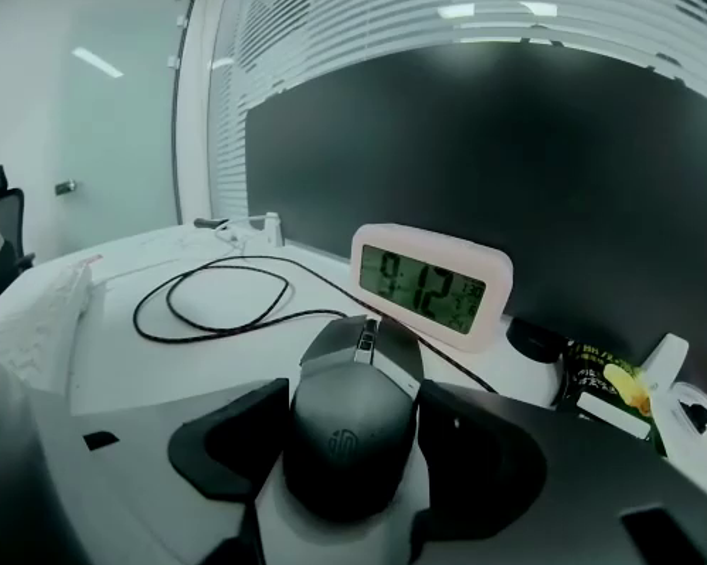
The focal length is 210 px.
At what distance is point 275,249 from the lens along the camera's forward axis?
0.343 meters

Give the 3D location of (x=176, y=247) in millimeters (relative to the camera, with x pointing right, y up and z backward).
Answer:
(-349, 69, -345)

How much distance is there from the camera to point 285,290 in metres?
0.214

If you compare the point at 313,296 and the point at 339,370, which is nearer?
the point at 339,370

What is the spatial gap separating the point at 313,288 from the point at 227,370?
0.425ft

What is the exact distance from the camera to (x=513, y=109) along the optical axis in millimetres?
116

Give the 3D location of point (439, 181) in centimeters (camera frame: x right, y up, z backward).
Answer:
(7.9, 9.1, -17.6)

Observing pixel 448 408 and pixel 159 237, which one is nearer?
pixel 448 408

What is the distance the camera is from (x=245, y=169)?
37.7 cm

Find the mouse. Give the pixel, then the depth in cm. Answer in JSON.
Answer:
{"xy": [349, 435], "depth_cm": 8.5}

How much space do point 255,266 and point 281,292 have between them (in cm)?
10.3

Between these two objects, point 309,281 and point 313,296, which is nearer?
point 313,296

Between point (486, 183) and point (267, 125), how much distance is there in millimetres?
348

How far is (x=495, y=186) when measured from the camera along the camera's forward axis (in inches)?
5.83

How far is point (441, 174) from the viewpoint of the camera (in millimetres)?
173

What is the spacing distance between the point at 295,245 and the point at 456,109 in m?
0.288

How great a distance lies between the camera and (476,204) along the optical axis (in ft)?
0.535

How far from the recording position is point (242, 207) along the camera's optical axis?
0.537 metres
